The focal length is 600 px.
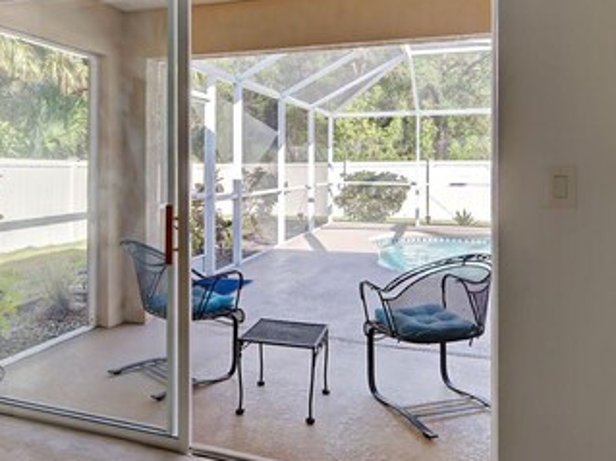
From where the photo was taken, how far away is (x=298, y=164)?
744cm

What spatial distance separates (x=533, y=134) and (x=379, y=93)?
18.7 ft

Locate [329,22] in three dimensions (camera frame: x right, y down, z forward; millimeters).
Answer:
(138, -1451, 4101)

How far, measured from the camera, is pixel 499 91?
6.80ft

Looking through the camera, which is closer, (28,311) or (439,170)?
(28,311)

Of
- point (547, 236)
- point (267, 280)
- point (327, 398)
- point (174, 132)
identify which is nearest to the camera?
point (547, 236)

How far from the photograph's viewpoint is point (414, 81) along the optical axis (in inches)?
281

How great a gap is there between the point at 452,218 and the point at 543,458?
17.3ft

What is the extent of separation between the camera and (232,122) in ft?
18.9

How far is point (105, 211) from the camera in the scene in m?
2.76

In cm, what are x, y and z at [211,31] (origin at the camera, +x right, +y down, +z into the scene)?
(-73, -151, 436)

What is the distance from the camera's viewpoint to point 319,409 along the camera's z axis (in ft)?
10.8

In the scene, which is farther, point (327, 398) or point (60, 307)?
point (327, 398)

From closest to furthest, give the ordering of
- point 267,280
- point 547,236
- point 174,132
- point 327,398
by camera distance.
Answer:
point 547,236, point 174,132, point 327,398, point 267,280

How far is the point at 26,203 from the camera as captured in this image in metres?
2.88

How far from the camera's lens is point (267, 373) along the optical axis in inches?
151

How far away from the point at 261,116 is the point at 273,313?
7.63 feet

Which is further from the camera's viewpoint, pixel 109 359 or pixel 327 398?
pixel 327 398

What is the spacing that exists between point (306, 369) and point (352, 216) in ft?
13.5

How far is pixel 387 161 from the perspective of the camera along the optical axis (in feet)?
25.1

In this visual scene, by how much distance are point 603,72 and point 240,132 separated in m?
4.35

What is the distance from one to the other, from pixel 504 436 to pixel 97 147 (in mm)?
2044

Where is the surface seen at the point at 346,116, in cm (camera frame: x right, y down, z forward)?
(48, -151, 791)
